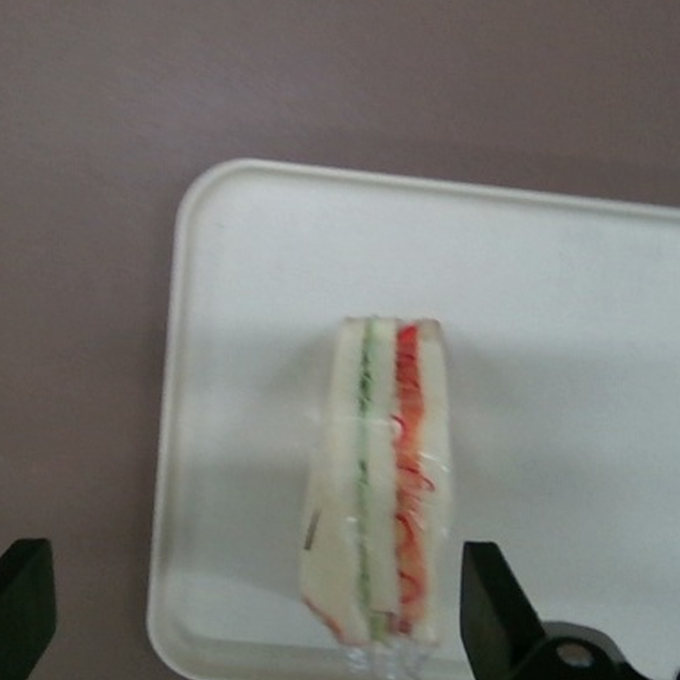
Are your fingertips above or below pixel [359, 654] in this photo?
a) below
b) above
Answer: b
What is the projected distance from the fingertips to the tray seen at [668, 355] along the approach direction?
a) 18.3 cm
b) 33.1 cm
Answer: a
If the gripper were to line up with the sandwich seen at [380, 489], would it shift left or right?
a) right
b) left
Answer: a
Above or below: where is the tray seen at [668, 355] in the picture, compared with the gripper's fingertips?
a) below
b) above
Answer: b
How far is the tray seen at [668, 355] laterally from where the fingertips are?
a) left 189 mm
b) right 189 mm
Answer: b
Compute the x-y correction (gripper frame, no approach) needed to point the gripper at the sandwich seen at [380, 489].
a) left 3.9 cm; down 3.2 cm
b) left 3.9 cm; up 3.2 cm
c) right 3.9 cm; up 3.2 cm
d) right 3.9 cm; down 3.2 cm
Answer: d
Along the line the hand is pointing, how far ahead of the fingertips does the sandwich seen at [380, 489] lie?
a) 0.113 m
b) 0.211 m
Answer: a
